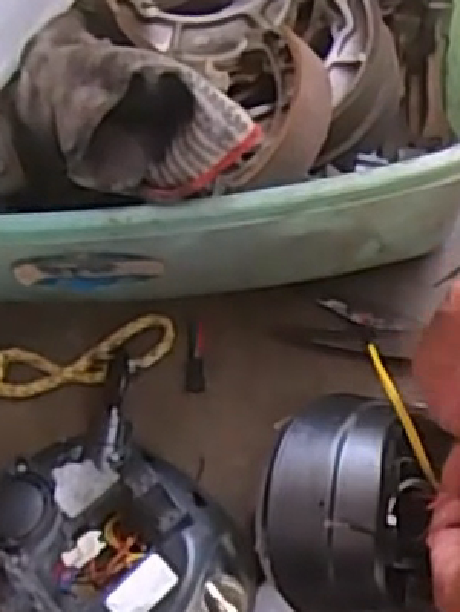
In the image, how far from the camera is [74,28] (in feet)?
1.576

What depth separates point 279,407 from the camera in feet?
1.915

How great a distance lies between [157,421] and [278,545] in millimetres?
145

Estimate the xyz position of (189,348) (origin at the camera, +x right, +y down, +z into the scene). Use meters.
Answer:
(-0.024, 0.026, 0.602)

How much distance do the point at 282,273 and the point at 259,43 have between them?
0.138 m

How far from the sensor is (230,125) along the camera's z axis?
0.427 meters

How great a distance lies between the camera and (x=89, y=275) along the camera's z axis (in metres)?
0.546

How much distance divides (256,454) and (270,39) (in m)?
0.239

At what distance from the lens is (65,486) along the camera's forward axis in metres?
0.525

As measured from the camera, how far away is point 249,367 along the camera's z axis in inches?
23.31

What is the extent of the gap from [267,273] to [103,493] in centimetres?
15.3

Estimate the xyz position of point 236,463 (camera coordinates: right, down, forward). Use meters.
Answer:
(0.005, 0.092, 0.575)

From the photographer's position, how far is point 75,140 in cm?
44.8

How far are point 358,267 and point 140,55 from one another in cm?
21.1

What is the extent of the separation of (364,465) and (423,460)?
0.032 meters

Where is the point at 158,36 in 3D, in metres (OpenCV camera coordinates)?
(-0.037, -0.141, 0.506)

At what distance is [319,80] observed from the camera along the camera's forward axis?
48.4 cm

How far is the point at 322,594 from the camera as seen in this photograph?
1.514ft
